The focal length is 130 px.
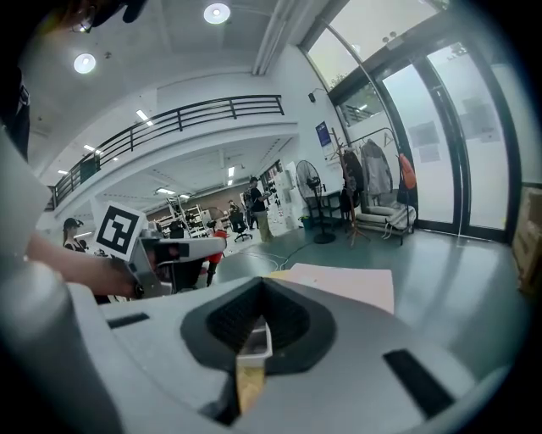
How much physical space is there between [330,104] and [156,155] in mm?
3501

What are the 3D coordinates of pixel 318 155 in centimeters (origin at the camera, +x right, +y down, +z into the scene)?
(113.3, -129.1, 247.5)

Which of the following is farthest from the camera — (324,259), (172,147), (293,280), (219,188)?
(219,188)

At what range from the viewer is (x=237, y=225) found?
4120 millimetres

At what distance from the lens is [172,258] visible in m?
0.149

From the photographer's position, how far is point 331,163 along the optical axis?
2225mm

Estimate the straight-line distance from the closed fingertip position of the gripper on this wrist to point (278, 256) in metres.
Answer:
2.116

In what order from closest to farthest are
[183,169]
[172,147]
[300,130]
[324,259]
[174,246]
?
[174,246] → [324,259] → [172,147] → [300,130] → [183,169]

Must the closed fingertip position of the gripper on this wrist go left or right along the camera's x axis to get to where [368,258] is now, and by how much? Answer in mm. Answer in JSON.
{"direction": "right", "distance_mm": 1257}

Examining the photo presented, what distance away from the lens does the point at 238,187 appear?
15.932 ft

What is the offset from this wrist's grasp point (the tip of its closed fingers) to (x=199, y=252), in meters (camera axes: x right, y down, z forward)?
(-0.088, 0.000, 0.064)

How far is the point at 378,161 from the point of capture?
1.374 metres

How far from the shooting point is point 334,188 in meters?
2.358

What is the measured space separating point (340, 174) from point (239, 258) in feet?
8.386

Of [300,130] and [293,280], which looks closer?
[293,280]

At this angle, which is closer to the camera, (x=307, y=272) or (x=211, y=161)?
(x=307, y=272)

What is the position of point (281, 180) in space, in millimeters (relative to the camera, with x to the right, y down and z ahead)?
(448, -948, 3384)

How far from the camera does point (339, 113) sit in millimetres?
1860

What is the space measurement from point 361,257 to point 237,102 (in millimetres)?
3863

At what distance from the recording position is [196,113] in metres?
2.198

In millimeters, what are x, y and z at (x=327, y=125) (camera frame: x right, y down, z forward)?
(1164, -1699, 1958)

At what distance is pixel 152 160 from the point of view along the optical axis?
1.887 meters

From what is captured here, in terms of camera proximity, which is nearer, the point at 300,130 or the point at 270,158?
the point at 300,130

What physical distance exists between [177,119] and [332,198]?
12.377 ft

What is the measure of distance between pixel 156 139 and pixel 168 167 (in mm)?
888

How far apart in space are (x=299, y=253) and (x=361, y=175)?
166.1cm

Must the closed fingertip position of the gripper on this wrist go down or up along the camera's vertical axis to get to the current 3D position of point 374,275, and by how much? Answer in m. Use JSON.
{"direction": "down", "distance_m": 0.108}
